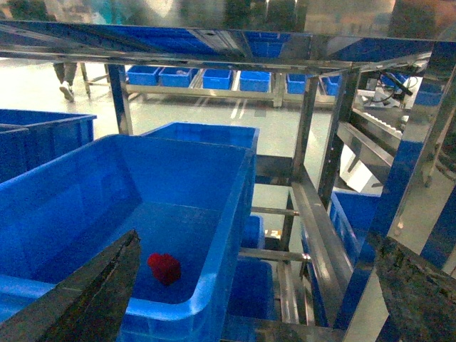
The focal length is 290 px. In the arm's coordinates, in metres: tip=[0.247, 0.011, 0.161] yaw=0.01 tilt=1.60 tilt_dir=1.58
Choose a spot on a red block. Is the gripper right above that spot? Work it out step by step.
Red block: at (164, 268)
Going straight down, the gripper lands: below the image
Error right in the image ≈ -0.115 m
Error up in the image ≈ 0.248 m
Image right, in the arm's axes = (cos(yaw), sin(yaw)) = (cos(0.01), sin(0.01)) = (1.000, 0.010)
Image up, in the arm's axes = (-sin(yaw), cos(yaw)) = (-0.010, 1.000)
Move = error right × image right + error up × image up = -0.115 × (1.000, 0.010) + 0.248 × (-0.010, 1.000) = (-0.117, 0.247) m
Goal = tip + move = (0.247, 0.011) + (-0.117, 0.247) = (0.130, 0.258) m
Length of the move = √((-0.117)² + 0.247²) = 0.273 m
Lined up (within 0.02 m)? 0.273 ≥ 0.02, so no
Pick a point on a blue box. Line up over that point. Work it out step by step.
Blue box: at (235, 214)
Going straight down, the gripper lands: below the image
Error right in the image ≈ -0.006 m
Error up in the image ≈ 0.232 m
Image right, in the arm's axes = (cos(yaw), sin(yaw)) = (cos(0.01), sin(0.01)) = (1.000, 0.010)
Image up, in the arm's axes = (-sin(yaw), cos(yaw)) = (-0.010, 1.000)
Move = error right × image right + error up × image up = -0.006 × (1.000, 0.010) + 0.232 × (-0.010, 1.000) = (-0.008, 0.232) m
Goal = tip + move = (0.247, 0.011) + (-0.008, 0.232) = (0.239, 0.243) m
Length of the move = √((-0.008)² + 0.232²) = 0.232 m
Lined up before the move (within 0.02 m)? 0.232 ≥ 0.02, so no
